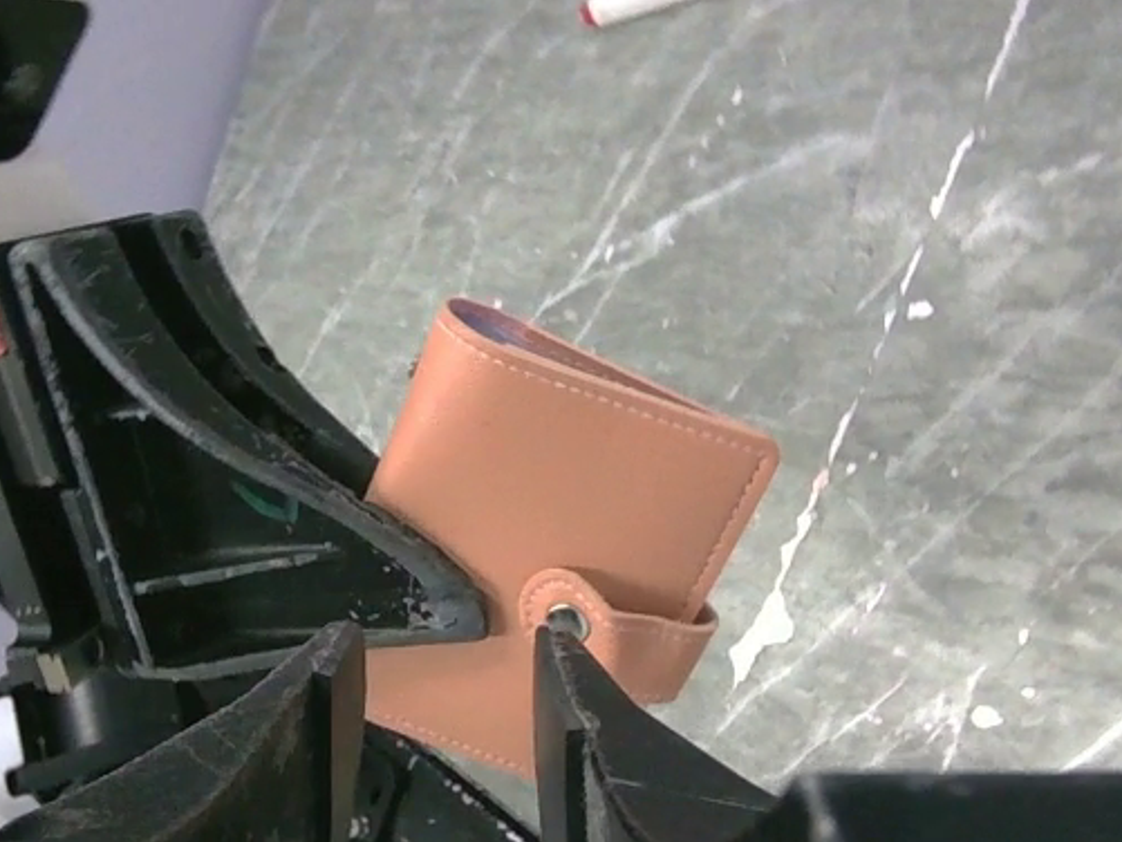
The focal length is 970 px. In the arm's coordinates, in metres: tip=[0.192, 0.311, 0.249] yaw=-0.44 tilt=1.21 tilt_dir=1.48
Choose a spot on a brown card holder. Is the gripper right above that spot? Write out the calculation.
Brown card holder: at (569, 475)
Spot straight below the gripper: (950, 691)
Gap right in the image ≈ -0.015 m
Gap up in the image ≈ 0.041 m
Image right, in the arm's axes = (cos(yaw), sin(yaw)) = (cos(-0.44), sin(-0.44)) = (0.905, -0.426)
Image up, in the arm's axes = (-sin(yaw), cos(yaw)) = (0.426, 0.905)
Move = gap right × image right + gap up × image up = -0.015 × (0.905, -0.426) + 0.041 × (0.426, 0.905) = (0.004, 0.043) m
Target = tip + move = (0.192, 0.311) + (0.004, 0.043) = (0.196, 0.354) m
Length of the move = √(0.004² + 0.043²) = 0.043 m
Lined up (within 0.02 m)? 0.043 ≥ 0.02, so no
